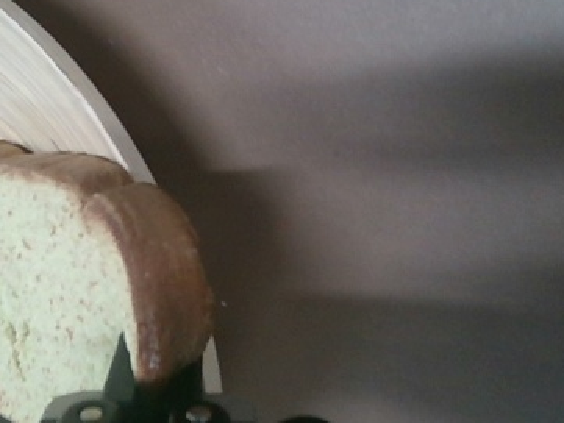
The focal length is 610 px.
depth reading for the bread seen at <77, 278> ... 163 mm
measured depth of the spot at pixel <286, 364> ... 214 mm
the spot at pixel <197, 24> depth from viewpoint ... 189 mm
